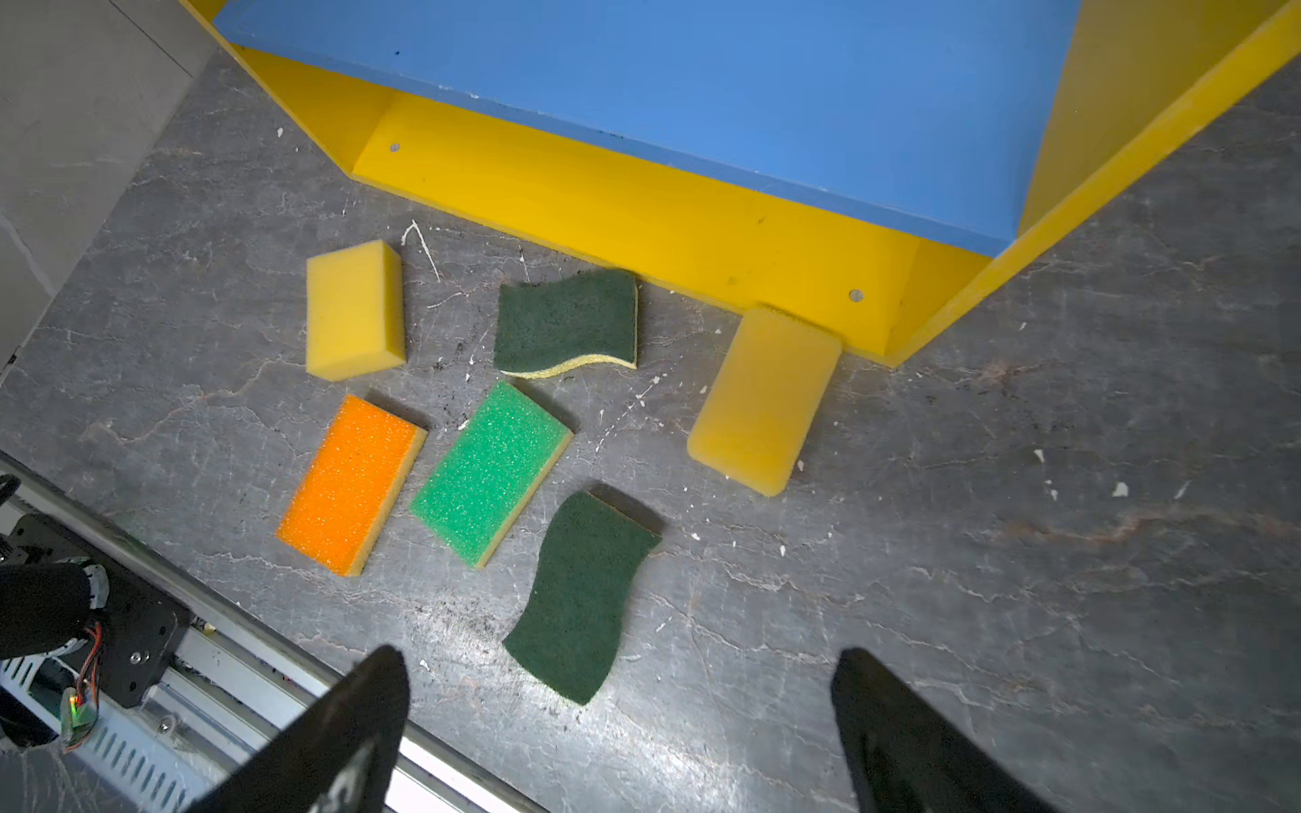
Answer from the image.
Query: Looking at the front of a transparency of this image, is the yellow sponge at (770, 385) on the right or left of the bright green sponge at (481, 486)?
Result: right
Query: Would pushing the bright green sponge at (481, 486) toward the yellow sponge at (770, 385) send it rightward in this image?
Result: yes
